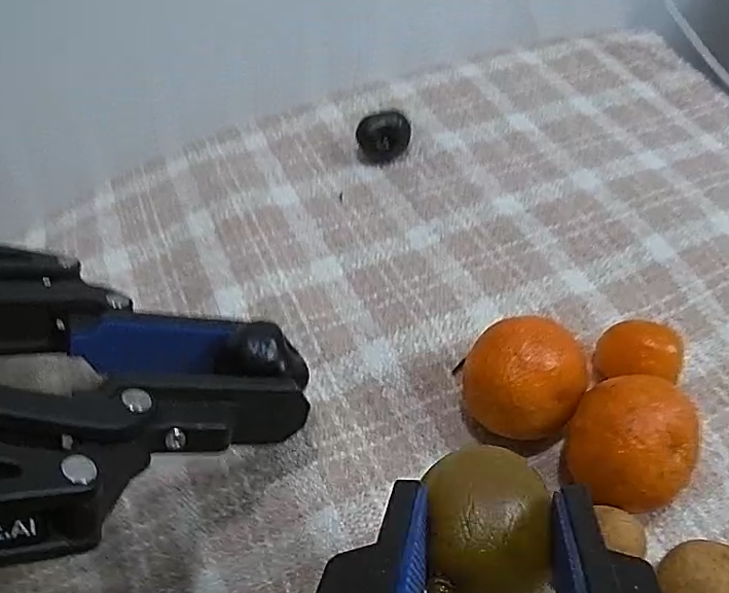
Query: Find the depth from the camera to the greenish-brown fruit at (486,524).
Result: approximately 11.6 cm
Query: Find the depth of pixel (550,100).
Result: approximately 30.2 cm
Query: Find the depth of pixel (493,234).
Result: approximately 24.4 cm
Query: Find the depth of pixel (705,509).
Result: approximately 16.1 cm
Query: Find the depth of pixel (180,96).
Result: approximately 29.5 cm
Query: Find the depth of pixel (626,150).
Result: approximately 27.1 cm
